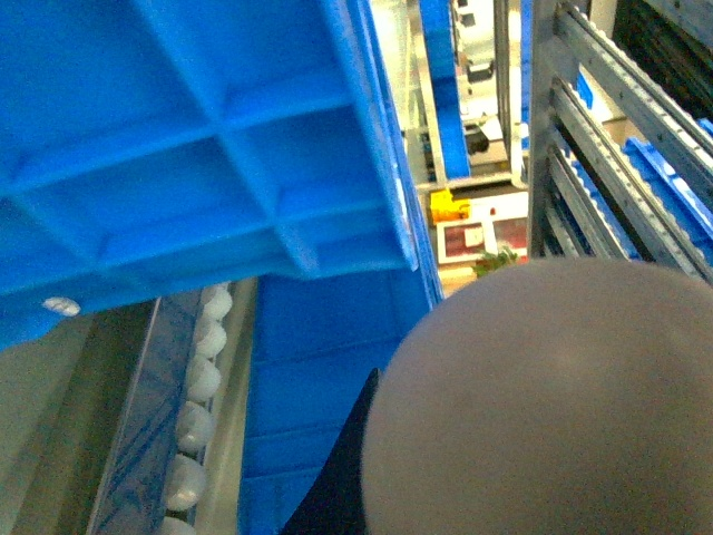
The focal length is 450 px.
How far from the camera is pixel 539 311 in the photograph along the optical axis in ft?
0.227

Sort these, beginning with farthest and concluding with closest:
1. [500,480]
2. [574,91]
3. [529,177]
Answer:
[529,177] → [574,91] → [500,480]

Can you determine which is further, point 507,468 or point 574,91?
point 574,91

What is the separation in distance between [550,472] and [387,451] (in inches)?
1.00

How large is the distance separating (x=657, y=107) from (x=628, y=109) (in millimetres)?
52

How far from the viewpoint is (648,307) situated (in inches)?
2.57

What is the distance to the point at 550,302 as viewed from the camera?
6.9cm

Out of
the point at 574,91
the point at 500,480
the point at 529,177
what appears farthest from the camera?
the point at 529,177

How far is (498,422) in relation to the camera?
6.3 centimetres

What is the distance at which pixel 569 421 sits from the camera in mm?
60

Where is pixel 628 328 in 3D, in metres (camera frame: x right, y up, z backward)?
(0.037, -0.007, -0.064)

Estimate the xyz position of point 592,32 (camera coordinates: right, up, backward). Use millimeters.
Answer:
(369, 404, -730)

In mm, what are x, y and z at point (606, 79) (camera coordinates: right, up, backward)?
(370, 307, -687)

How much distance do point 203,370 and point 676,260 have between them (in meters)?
0.640

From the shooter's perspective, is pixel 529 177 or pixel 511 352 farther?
pixel 529 177

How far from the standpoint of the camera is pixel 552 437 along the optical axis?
60 millimetres

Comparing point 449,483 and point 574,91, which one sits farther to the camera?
point 574,91

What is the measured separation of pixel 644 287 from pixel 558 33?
94.7cm

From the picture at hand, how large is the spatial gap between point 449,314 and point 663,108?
665 millimetres

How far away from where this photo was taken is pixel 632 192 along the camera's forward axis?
71.2 centimetres

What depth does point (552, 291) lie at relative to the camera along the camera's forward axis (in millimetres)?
71

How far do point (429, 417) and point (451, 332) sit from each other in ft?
0.046

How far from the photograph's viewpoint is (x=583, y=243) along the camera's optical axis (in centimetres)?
109.1
